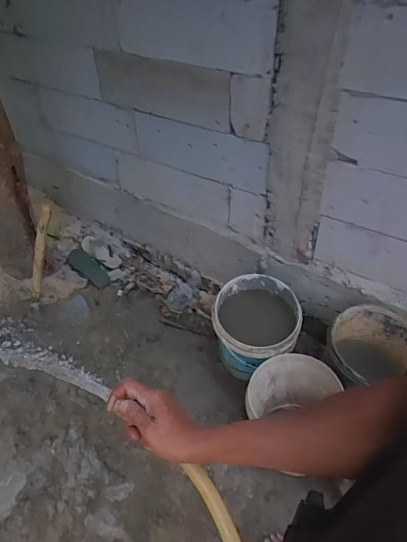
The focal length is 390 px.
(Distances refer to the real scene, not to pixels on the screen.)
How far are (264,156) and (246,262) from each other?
47.1 centimetres

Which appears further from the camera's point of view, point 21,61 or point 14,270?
point 14,270

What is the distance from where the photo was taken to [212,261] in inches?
67.90

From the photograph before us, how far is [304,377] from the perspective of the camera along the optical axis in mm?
1360

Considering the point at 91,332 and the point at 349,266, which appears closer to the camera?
the point at 349,266

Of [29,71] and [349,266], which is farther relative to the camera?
[29,71]

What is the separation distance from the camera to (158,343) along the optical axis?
1684 millimetres

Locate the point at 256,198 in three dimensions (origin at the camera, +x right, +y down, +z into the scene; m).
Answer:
(0.190, -0.259, 1.407)

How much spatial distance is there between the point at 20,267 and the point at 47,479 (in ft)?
3.080

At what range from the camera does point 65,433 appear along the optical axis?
4.284 feet

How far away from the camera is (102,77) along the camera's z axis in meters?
1.439

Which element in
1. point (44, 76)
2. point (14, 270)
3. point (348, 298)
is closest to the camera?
point (348, 298)

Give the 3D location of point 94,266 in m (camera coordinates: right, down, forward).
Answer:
(-0.538, -0.024, 1.953)

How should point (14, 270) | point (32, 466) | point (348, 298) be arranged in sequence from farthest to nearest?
point (14, 270) → point (348, 298) → point (32, 466)

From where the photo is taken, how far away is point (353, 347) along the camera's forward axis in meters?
1.435

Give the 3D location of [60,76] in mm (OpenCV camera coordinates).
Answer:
(-565, -767, 1552)

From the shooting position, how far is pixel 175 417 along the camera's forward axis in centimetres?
48.1

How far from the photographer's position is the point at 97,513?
123.4 centimetres

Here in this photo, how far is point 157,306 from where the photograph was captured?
1768 mm

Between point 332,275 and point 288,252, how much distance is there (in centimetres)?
17.7

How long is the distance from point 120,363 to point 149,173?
0.800 m

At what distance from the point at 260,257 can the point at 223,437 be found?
1.133 m

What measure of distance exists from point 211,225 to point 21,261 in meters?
0.873
